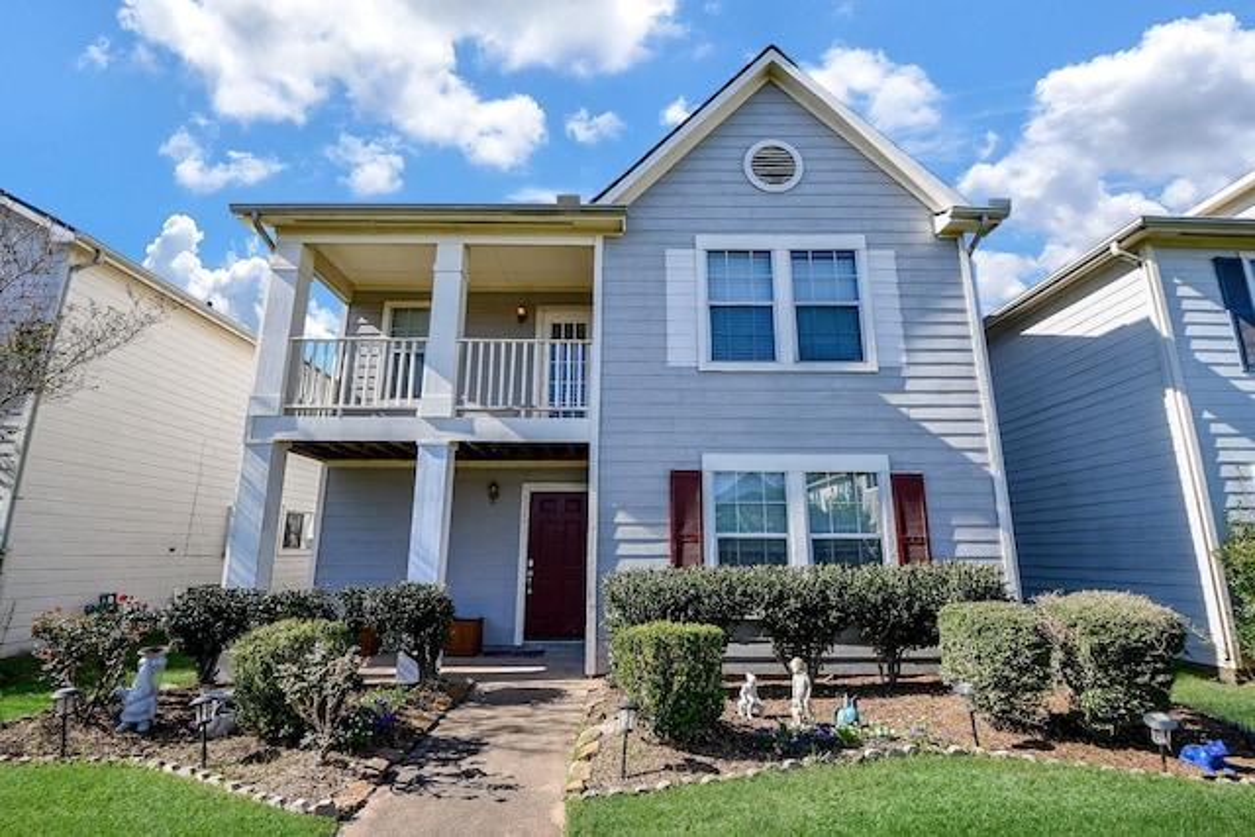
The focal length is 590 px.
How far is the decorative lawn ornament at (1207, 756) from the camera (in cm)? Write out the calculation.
Edge pixels: (1178, 757), (1228, 756)
Actual size ≈ 34.8 cm
Size in the image = √((1228 - 1178)² + (757 - 756)²) = 50 px
Distance = focal length × actual size / size in the image = 590 × 34.8 / 50 = 410.6 cm
